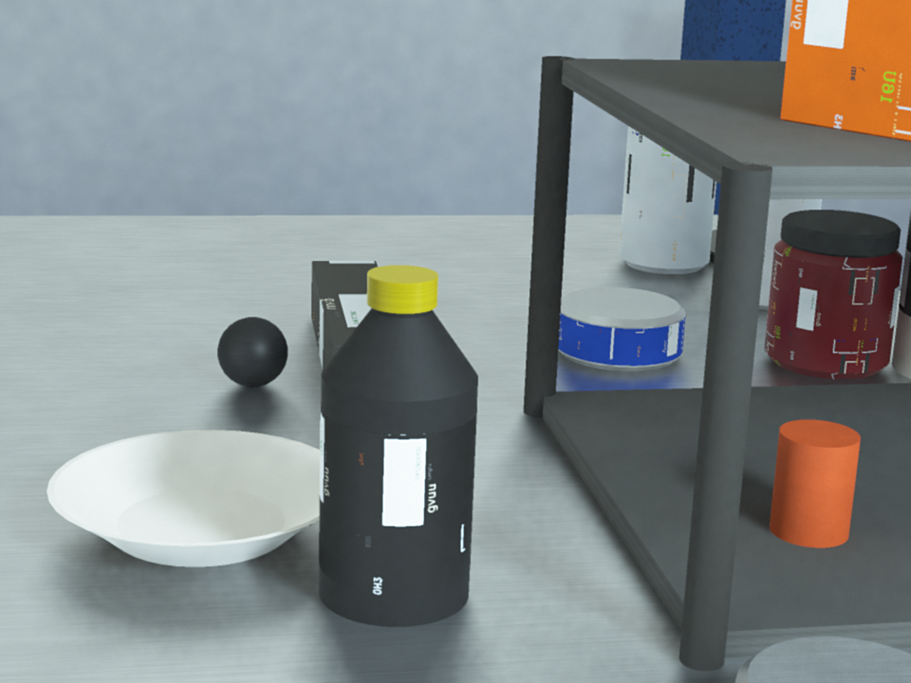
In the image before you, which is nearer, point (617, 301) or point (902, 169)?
point (902, 169)

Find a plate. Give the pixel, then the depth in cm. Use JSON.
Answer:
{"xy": [192, 494], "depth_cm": 80.7}

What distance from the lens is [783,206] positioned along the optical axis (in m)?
1.16

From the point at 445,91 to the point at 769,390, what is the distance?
3.06 metres

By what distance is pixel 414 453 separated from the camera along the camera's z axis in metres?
0.67

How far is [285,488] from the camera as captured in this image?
31.77 inches

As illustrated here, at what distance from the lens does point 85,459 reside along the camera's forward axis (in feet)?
2.62

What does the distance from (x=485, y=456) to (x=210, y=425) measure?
0.16m

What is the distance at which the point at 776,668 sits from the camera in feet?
1.95

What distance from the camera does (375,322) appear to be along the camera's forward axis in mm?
672

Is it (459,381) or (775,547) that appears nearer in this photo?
(459,381)

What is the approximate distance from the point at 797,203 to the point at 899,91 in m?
0.49

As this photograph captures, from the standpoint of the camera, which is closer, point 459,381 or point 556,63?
point 459,381

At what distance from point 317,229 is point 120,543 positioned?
0.68 meters

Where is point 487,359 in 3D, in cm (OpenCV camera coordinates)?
(2.1, 1.2, 104.9)

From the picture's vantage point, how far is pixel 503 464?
873mm

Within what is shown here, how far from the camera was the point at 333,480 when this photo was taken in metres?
0.68

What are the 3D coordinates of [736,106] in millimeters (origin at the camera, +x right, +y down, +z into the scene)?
(131, -110, 748)

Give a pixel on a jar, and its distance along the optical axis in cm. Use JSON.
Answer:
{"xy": [664, 211], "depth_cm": 125.4}
